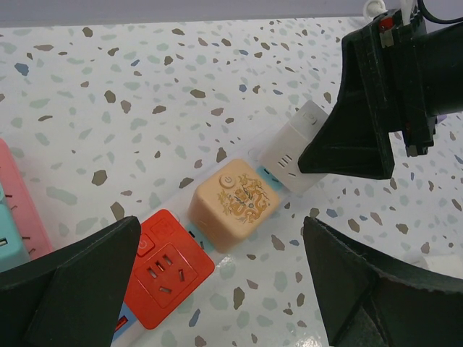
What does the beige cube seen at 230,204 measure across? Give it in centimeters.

7.0

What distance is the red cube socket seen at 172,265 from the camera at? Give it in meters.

0.190

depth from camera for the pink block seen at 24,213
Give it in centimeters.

23.3

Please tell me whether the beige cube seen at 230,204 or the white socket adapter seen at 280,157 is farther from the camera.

white socket adapter

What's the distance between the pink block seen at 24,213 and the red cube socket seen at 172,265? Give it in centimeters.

14.3

